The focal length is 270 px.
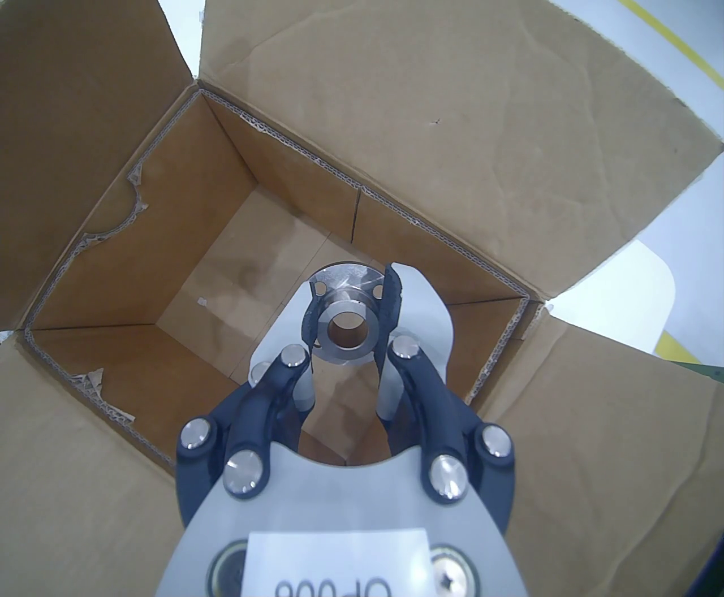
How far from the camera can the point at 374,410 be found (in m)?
0.330

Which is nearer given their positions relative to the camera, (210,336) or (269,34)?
(269,34)

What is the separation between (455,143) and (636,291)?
1.558 feet

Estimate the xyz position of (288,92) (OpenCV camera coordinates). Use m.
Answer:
(-0.040, -0.133, 0.176)

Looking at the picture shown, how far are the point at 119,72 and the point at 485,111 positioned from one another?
0.706 ft

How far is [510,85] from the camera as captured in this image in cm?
14.0

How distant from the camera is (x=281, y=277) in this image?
0.344 metres

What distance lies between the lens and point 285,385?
8.1cm

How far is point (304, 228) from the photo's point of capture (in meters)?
0.348

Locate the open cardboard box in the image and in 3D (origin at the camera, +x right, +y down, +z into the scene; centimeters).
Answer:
(272, 169), at (-7.6, -12.1, 26.9)

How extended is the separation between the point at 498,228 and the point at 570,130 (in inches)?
2.64

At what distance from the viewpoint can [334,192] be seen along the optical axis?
229 millimetres

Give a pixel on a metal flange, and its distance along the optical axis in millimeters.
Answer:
(339, 279), 135 millimeters

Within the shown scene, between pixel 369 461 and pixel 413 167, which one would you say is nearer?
pixel 413 167

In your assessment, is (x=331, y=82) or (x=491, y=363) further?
(x=491, y=363)

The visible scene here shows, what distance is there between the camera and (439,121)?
16.0cm

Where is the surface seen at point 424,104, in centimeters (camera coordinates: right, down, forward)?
(4.6, -11.3, 15.8)

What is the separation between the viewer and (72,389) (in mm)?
181

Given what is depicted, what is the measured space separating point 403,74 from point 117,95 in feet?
0.567
